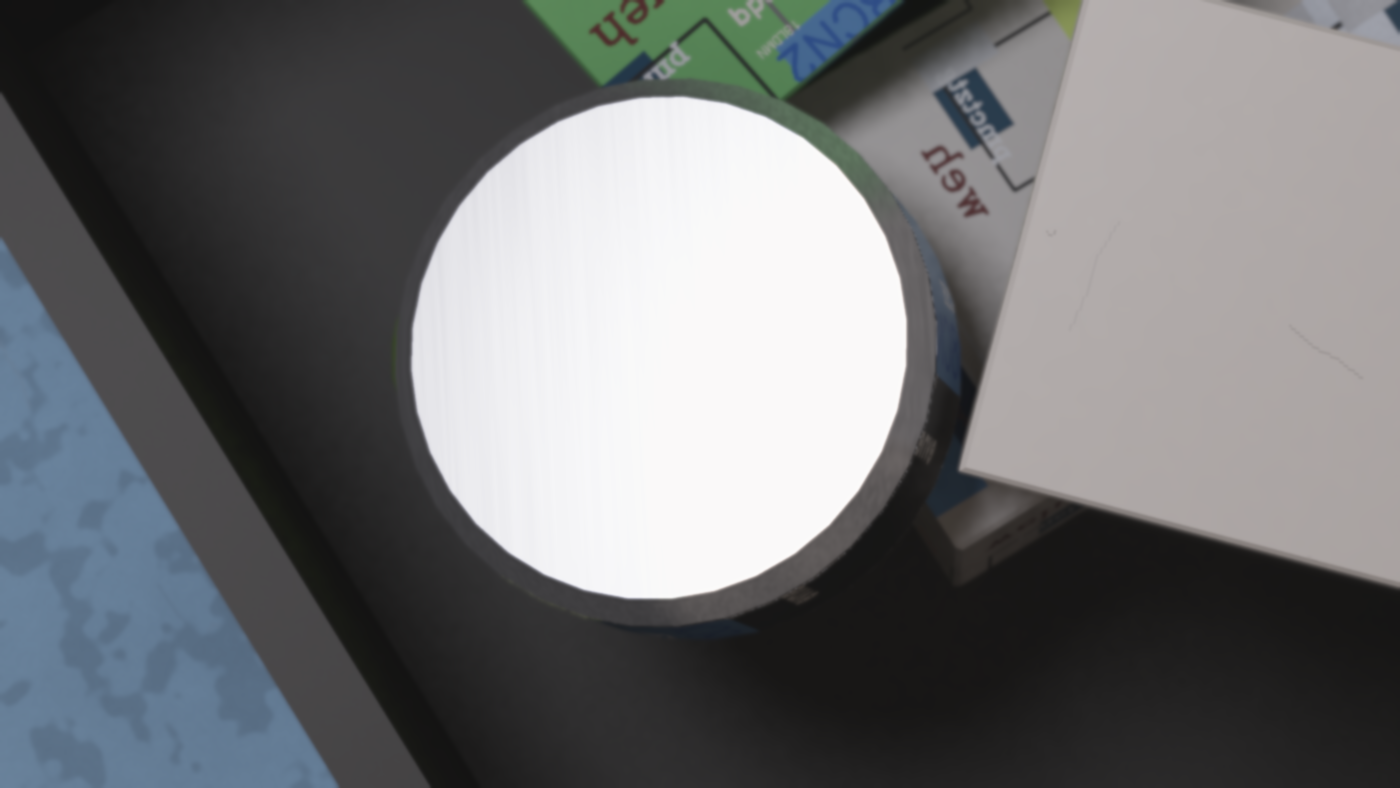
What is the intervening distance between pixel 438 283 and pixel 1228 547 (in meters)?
0.205

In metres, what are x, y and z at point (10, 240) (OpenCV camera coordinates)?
(-0.103, -0.023, 0.569)

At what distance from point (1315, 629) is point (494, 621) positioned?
0.157m

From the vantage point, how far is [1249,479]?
21.28 inches

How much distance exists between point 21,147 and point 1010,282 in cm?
15.0

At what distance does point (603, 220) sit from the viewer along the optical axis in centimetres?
58.6

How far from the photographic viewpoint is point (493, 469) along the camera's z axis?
584 mm

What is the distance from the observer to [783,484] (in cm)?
57.4

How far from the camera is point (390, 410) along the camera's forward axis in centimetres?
73.4

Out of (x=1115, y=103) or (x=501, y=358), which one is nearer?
(x=1115, y=103)

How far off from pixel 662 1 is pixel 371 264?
141mm

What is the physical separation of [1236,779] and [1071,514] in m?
0.100

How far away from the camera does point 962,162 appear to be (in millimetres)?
641

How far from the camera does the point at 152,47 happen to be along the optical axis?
0.743 metres

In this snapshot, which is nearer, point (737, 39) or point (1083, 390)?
point (1083, 390)

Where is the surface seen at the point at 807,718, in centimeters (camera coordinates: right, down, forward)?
(2.0, 6.2, 72.7)

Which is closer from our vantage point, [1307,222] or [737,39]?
[1307,222]

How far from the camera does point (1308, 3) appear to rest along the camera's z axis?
683 millimetres

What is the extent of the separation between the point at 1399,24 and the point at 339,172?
0.672 feet

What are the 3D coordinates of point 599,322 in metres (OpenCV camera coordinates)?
(-0.015, -0.011, 0.583)

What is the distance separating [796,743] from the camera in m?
0.726
